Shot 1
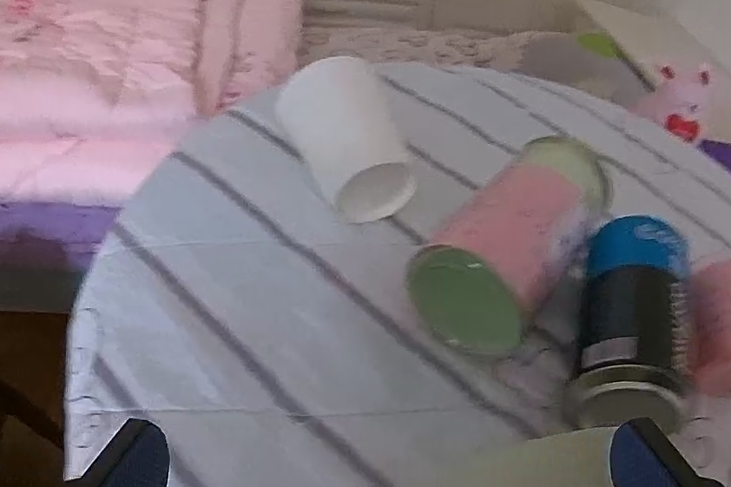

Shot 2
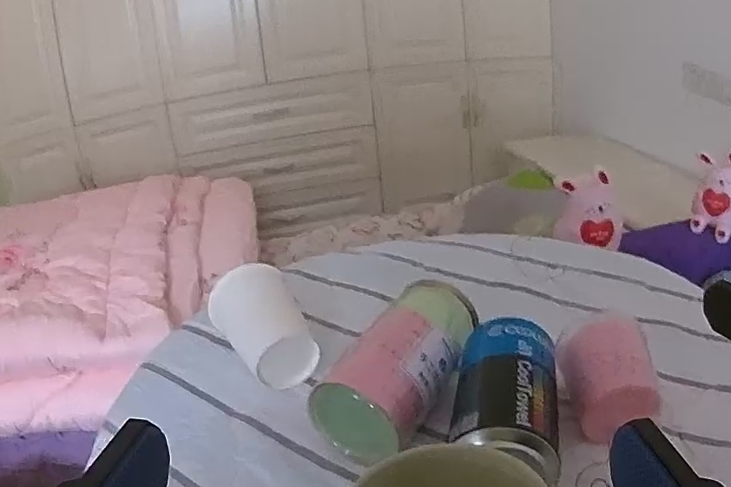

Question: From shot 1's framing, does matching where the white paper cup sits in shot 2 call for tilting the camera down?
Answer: no

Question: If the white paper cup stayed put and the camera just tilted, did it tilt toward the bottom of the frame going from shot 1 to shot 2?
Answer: no

